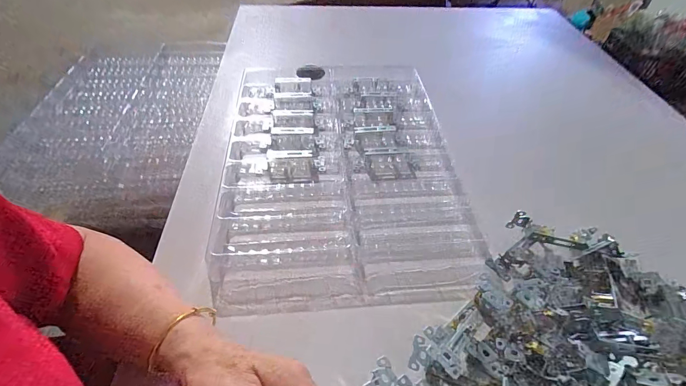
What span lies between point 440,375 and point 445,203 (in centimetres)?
23.4

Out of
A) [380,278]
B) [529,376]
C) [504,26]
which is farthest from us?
[504,26]

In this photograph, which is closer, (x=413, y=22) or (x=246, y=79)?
(x=246, y=79)

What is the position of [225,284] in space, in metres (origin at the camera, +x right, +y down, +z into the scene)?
(-0.137, 0.107, 0.394)

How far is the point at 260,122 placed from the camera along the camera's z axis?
0.60 metres

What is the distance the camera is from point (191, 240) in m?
0.62

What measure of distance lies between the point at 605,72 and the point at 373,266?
101.3cm

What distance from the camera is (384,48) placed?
115.0 cm

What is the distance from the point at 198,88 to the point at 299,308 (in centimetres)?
63.1

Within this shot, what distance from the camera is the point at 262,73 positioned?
2.202 feet

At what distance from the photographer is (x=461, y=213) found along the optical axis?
18.76 inches

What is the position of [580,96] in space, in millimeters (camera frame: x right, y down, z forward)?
(713, -289, 1016)

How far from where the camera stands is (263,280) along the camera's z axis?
40.0 centimetres

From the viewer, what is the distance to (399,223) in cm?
46.5

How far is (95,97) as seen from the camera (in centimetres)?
76.4

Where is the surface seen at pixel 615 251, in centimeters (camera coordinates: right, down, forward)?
(34.0, 7.3, 42.3)

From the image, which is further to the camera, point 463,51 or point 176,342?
point 463,51

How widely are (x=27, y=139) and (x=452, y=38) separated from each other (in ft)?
3.55

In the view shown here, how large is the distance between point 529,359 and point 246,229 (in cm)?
34.8

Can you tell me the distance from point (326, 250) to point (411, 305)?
0.399ft

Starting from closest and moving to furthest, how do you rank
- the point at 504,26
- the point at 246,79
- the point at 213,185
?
the point at 213,185, the point at 246,79, the point at 504,26

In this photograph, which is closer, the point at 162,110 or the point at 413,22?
the point at 162,110

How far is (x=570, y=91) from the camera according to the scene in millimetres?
1015
